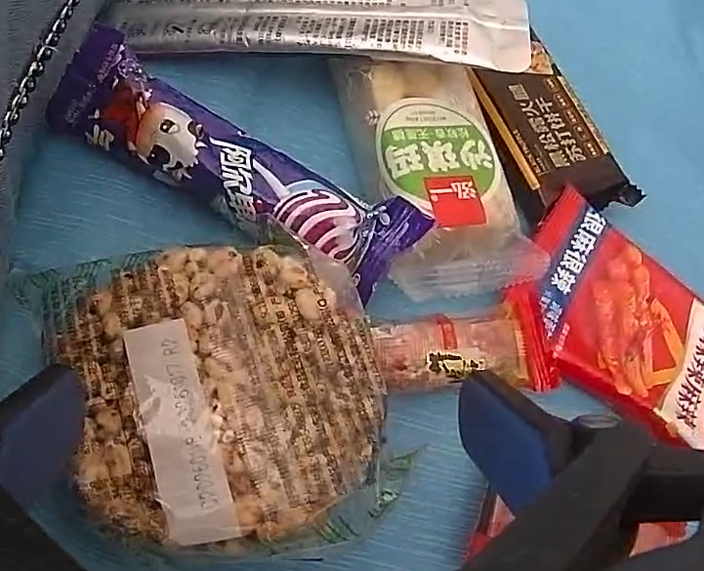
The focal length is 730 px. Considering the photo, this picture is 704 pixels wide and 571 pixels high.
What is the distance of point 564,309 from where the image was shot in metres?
0.243

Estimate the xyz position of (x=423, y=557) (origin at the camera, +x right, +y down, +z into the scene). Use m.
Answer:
(0.025, 0.089, 0.226)

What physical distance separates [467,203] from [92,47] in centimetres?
13.3

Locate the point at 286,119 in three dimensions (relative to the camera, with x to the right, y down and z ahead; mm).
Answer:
(-23, -60, 258)

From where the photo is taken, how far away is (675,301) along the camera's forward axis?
0.841 feet

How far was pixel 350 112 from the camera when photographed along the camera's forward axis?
254mm

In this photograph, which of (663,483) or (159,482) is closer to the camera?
(663,483)

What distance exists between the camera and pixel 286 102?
0.260 meters

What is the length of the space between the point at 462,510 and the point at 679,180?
194mm

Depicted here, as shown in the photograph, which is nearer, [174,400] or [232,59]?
[174,400]

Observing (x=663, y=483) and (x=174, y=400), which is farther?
(x=174, y=400)

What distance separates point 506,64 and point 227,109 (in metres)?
0.100

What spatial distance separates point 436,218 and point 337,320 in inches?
2.17

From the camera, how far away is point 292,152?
0.254m

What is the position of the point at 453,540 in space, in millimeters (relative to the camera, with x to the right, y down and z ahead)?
(35, 85, 230)

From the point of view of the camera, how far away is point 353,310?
7.62 inches

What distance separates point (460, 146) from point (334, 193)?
0.167ft

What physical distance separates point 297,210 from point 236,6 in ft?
0.313

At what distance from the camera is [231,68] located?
26.0 centimetres

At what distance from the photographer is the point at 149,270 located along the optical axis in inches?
7.29

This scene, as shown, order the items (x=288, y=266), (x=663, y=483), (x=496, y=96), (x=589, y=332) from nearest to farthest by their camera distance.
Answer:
(x=663, y=483) < (x=288, y=266) < (x=589, y=332) < (x=496, y=96)

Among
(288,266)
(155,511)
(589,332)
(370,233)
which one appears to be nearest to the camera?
(155,511)

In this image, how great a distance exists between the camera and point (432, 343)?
0.695 ft
